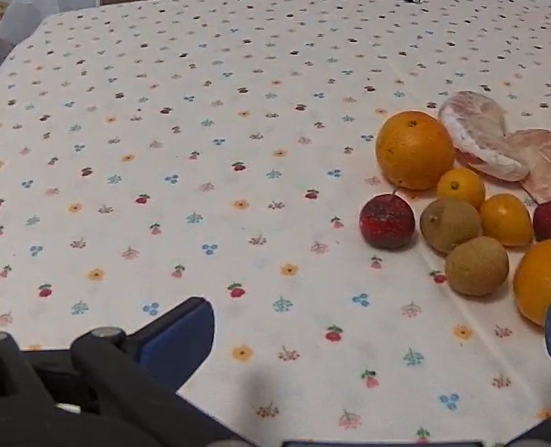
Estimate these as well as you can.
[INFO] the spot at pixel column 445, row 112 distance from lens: 11.6 inches
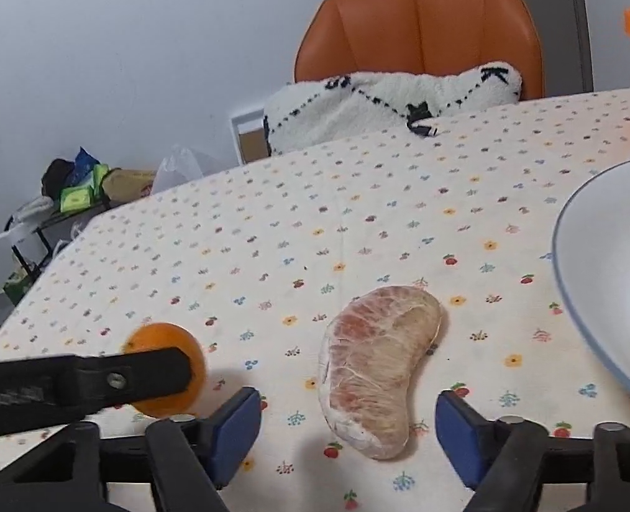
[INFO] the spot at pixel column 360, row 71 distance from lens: 34.3 inches
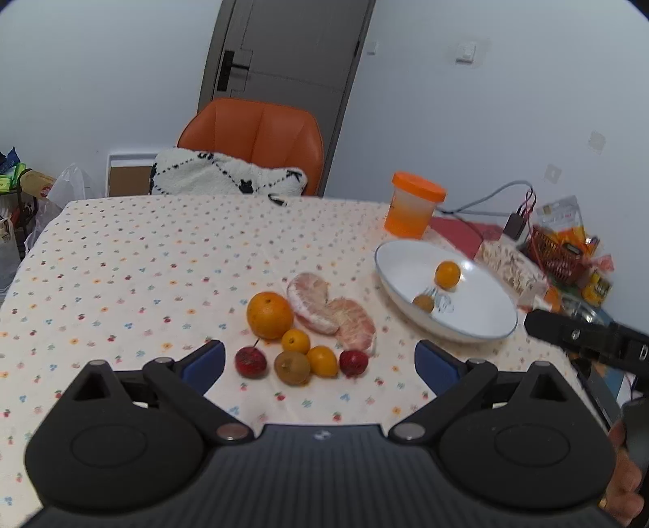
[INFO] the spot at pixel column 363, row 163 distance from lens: 64.7 inches
